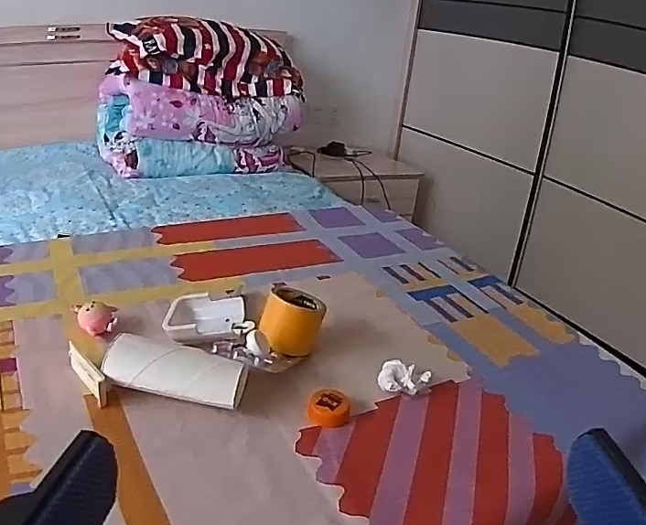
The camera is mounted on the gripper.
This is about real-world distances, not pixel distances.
What distance separates the spot at (x=306, y=57) from the spot at (x=196, y=118)? Tell me briefly.
Answer:
About 0.76 metres apart.
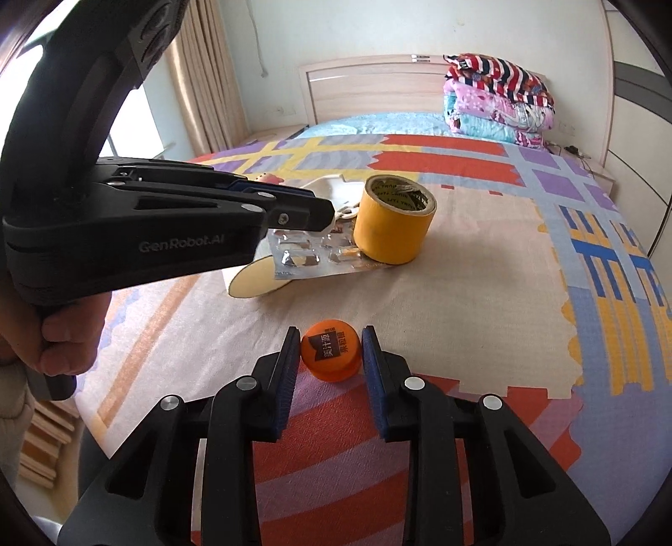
What distance separates the spot at (x=369, y=338) from the spot at (x=370, y=475)? Tell me briefly.
Answer:
About 0.06 metres apart.
